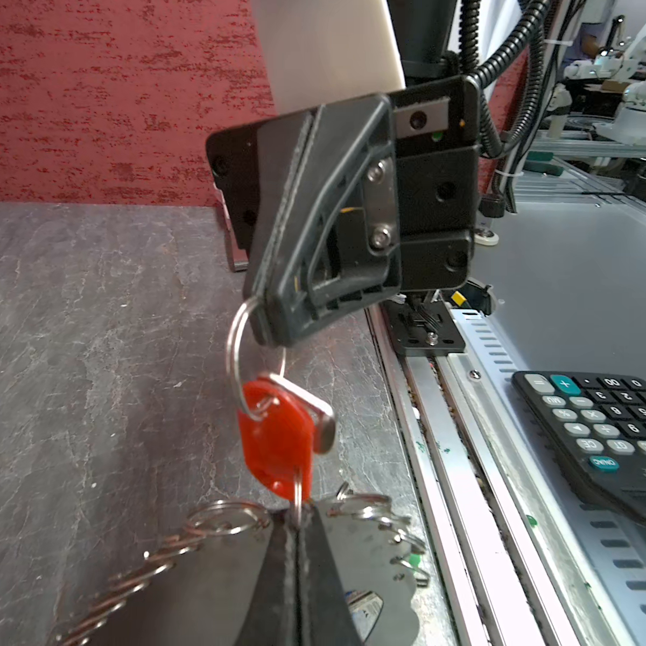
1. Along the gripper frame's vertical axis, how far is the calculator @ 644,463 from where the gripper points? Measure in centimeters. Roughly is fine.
down: 10 cm
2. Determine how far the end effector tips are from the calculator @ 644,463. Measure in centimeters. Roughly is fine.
28 cm
